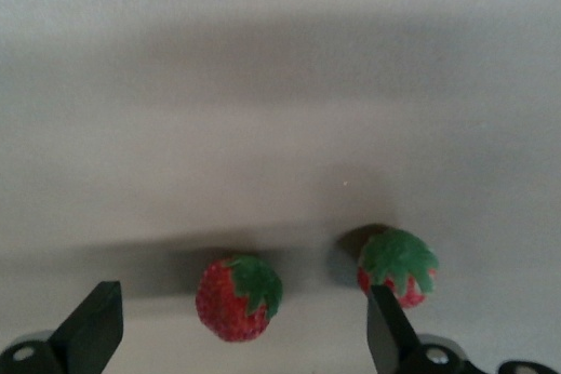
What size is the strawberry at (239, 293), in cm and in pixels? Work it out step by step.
Real span ≈ 3.1 cm
Edge pixels: (214, 332), (261, 260)
Span in pixels = √((261 - 214)² + (332 - 260)²) = 86 px
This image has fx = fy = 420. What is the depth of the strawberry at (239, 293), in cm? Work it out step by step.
Distance = focal length · real span / span in pixels = 420 · 3.1 / 86 = 15.1 cm
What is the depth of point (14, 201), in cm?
15.8
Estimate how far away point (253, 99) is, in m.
0.16
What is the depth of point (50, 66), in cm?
14.4
